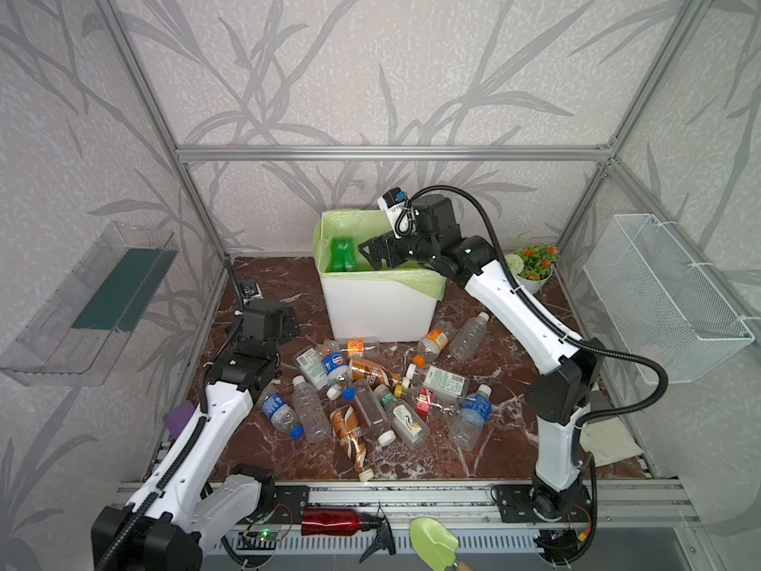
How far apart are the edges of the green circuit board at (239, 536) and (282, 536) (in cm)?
8.7
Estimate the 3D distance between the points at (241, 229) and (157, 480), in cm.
91.2
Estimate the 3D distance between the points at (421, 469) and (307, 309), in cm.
55.9
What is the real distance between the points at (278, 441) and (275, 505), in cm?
13.5
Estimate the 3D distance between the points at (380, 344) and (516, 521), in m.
0.499
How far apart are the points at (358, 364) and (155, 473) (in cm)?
52.4
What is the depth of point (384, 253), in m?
0.700
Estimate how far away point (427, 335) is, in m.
0.984
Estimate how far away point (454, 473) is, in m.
0.797
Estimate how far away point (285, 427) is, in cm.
85.2
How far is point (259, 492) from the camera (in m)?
0.645
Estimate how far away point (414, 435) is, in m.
0.797
